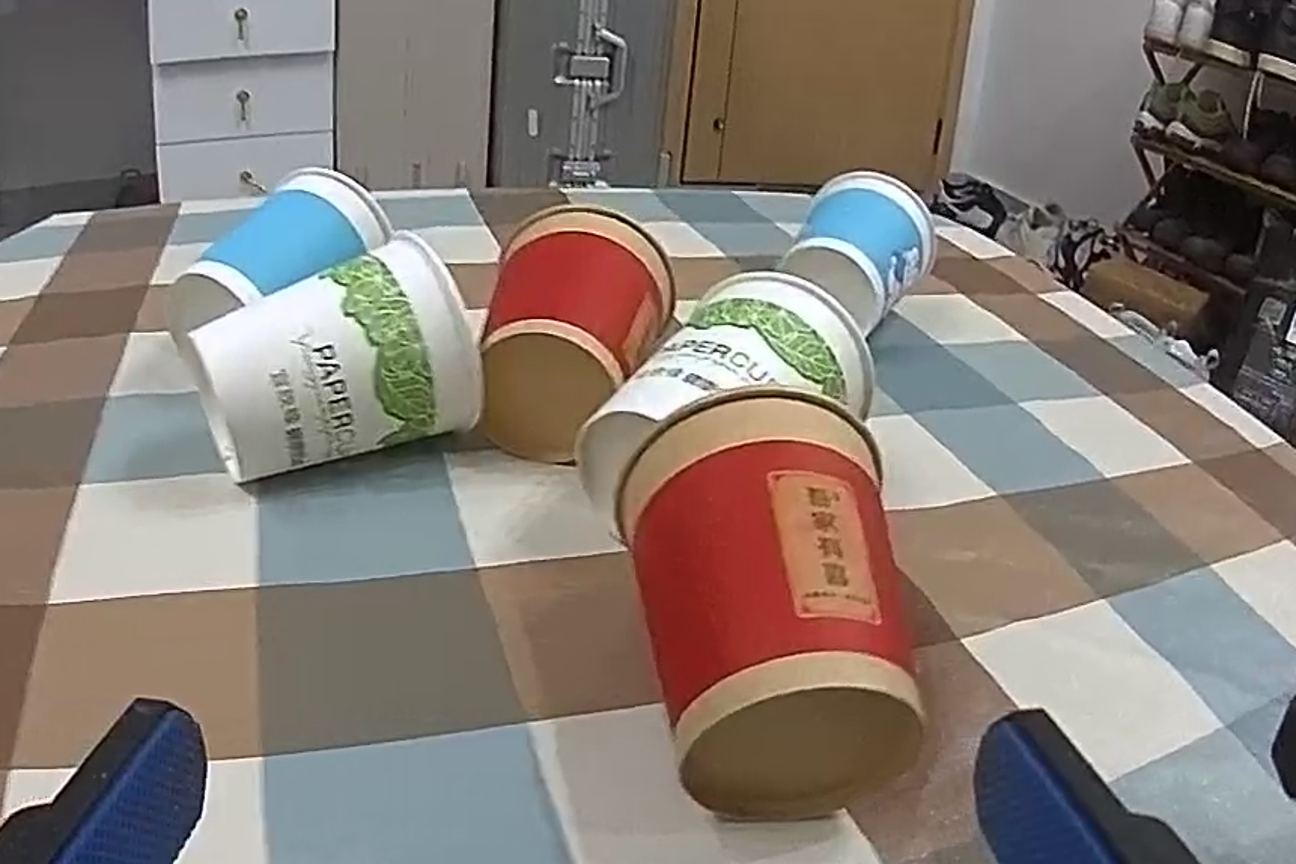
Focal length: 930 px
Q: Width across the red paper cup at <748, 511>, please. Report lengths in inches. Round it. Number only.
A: 2
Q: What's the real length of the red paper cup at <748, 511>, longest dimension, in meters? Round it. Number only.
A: 0.10
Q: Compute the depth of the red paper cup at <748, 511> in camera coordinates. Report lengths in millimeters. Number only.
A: 203
